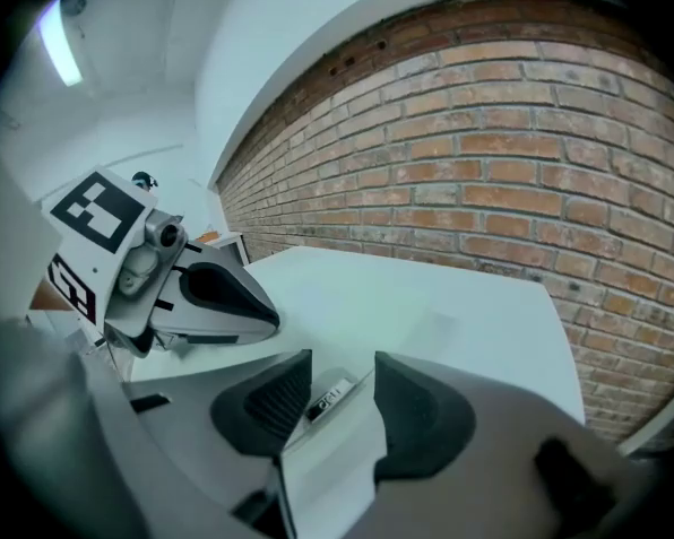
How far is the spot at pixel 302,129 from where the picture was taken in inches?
approximately 23.7 inches

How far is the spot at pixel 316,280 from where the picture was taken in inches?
approximately 15.6 inches

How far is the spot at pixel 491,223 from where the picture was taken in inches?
approximately 12.2 inches

